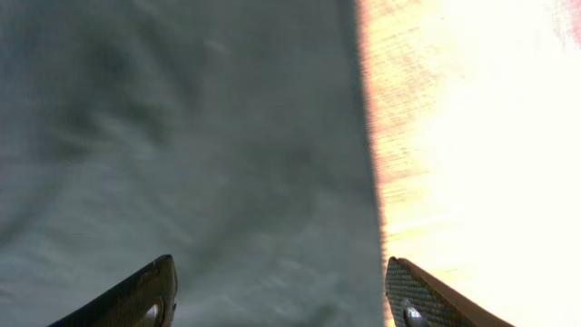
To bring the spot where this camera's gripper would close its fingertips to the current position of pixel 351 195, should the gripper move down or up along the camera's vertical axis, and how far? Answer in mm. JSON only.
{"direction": "up", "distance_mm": 19}

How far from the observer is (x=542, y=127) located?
119 millimetres

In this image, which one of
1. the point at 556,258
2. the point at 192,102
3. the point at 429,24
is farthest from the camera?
the point at 556,258

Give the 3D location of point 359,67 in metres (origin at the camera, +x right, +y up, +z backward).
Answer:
(0.028, 0.037, -0.115)

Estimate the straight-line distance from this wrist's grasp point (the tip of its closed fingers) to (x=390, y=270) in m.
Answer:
0.03

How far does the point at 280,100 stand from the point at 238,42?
0.03 metres

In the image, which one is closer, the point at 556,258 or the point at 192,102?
the point at 192,102

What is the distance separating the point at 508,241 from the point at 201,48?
171 mm

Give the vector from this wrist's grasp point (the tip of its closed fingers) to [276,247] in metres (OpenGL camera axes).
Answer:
(-0.006, -0.012, -0.066)

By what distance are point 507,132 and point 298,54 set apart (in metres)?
0.09

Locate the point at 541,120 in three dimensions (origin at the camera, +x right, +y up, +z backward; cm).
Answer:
(10.3, 1.7, -11.8)

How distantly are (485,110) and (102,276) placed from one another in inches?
9.02

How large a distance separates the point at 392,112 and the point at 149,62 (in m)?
0.10

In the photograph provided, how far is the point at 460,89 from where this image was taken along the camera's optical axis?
11.5 centimetres

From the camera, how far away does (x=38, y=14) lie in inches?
4.56

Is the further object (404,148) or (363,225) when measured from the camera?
(363,225)

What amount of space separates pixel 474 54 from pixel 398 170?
0.05 m

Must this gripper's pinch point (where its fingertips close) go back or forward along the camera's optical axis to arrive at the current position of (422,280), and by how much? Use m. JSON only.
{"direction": "back", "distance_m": 0.020}

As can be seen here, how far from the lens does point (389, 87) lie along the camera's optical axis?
11.7 cm

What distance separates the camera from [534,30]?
0.10 meters

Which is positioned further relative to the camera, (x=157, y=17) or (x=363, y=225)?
(x=363, y=225)

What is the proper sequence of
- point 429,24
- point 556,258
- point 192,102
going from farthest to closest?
point 556,258 → point 192,102 → point 429,24

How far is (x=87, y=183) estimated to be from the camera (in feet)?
0.50

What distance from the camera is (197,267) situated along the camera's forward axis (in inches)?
6.84

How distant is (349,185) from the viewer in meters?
0.14

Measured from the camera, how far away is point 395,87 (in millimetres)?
117

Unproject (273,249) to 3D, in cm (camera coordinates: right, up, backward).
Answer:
(-0.8, -4.8, -16.2)
